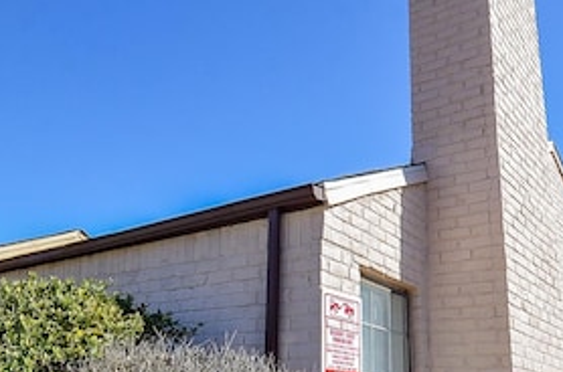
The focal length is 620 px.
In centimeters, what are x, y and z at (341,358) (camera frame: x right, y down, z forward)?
(47, 136, 472)

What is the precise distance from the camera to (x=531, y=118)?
7.60m

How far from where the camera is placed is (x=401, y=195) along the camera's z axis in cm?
618

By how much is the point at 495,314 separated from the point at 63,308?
3.95 metres

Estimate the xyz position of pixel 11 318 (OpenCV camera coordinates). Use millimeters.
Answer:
(-2211, 1093, 4872)

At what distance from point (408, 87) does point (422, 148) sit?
842mm

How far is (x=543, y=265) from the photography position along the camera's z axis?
7012 millimetres

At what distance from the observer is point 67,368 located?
4.27 meters

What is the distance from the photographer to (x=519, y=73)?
7.47 metres

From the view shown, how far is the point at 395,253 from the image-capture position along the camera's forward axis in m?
5.85

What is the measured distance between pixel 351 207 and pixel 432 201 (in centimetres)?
160

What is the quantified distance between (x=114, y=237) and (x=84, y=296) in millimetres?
1306

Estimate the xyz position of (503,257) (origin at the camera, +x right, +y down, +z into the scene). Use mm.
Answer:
(2137, 716, 5982)

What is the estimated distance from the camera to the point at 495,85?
6665 millimetres

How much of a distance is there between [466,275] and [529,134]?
88.0 inches

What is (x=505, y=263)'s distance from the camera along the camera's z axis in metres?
5.96

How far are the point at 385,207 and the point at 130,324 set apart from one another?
2574 millimetres

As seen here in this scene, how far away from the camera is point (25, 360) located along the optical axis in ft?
13.6
